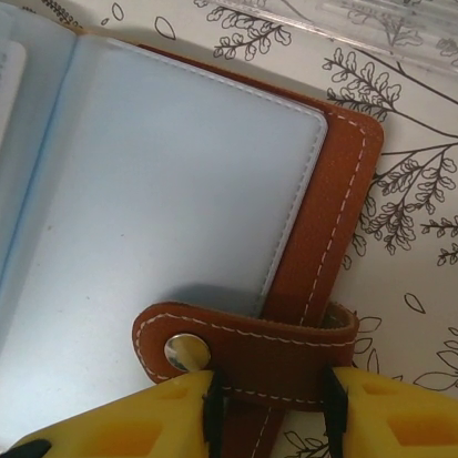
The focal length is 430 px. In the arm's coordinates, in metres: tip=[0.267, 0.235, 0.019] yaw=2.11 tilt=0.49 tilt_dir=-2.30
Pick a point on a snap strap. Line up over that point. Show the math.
Snap strap: at (244, 346)
Spot straight below the gripper: (274, 388)
Error right in the picture ≈ -0.005 m
Error up in the picture ≈ 0.011 m
Picture right, in the arm's axes = (cos(yaw), sin(yaw)) = (cos(2.11), sin(2.11)) = (-0.513, 0.858)
Picture up, in the arm's axes = (-sin(yaw), cos(yaw)) = (-0.858, -0.513)
Move = error right × picture right + error up × picture up = -0.005 × (-0.513, 0.858) + 0.011 × (-0.858, -0.513) = (-0.007, -0.010) m
Target = tip + move = (0.267, 0.235) + (-0.007, -0.010) = (0.260, 0.225) m
Distance to move = √((-0.007)² + (-0.010)²) = 0.012 m
Lined up already (within 0.02 m)? 0.012 < 0.02, so yes
